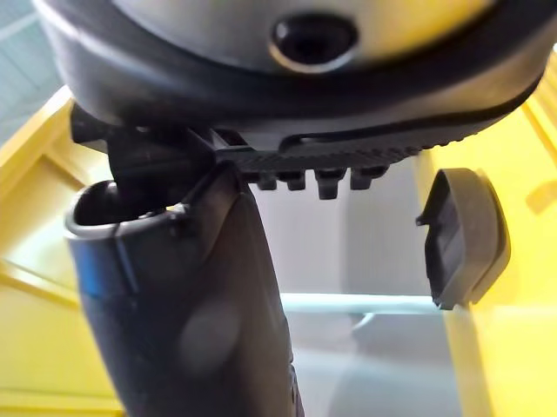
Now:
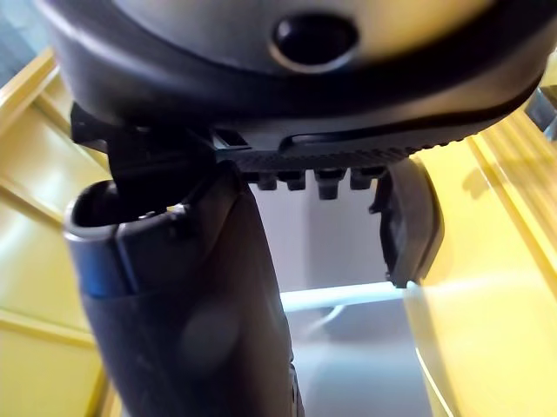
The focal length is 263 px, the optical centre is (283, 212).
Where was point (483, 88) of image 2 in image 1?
on the gripper
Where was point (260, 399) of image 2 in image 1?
on the gripper
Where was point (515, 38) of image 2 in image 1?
on the gripper
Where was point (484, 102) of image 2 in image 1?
on the gripper
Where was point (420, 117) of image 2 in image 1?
on the gripper
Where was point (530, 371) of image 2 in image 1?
out of view
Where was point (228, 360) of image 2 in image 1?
on the gripper
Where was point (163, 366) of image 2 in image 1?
on the gripper
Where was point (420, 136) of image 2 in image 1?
on the gripper
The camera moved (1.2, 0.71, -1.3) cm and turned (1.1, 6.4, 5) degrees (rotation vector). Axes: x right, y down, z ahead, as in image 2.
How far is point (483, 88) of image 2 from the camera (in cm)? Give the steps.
In image 1: it moves with the camera, so can't triangulate
Estimated depth ≈ 5.5 cm
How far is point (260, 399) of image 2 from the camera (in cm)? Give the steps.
In image 1: it moves with the camera, so can't triangulate
Estimated depth ≈ 7.3 cm
